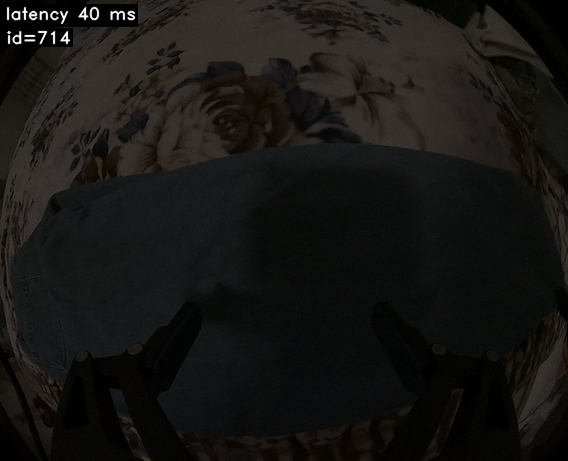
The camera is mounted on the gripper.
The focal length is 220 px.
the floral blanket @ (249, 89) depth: 178mm
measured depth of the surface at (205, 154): 174mm
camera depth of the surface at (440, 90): 179mm
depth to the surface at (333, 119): 173mm
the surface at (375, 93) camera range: 175mm
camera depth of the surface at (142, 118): 184mm
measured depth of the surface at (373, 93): 175mm
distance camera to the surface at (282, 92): 177mm
